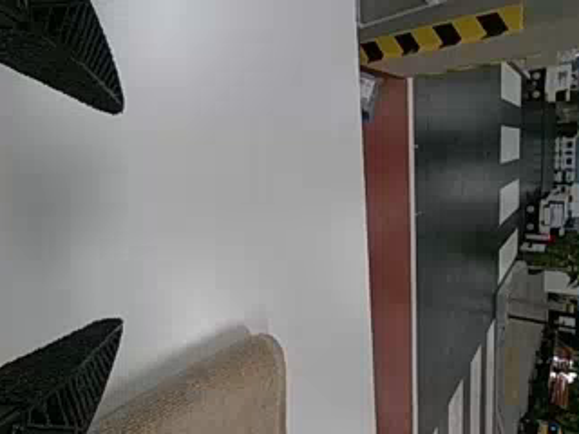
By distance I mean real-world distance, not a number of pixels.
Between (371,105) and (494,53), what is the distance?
0.73 m

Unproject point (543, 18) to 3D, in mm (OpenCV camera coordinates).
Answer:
(1044, -816, 1616)

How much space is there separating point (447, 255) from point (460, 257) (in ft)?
1.63

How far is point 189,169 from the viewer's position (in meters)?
0.31

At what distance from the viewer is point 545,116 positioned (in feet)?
34.01

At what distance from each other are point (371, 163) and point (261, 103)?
2131 mm

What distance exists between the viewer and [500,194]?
240.38 inches

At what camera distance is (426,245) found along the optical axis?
333.3cm

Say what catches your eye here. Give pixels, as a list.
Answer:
- towel (214, 395)

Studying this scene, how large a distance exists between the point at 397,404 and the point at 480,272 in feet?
9.52

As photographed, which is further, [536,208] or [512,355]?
[536,208]

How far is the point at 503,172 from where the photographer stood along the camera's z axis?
621.5cm

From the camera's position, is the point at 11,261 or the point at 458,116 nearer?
the point at 11,261

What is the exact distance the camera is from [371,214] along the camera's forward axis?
7.969 feet

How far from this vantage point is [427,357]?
3.51 metres

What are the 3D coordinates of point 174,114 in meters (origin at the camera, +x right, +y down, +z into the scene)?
(-0.087, -0.077, 0.293)

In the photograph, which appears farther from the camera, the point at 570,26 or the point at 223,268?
the point at 570,26

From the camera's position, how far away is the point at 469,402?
491.7 centimetres
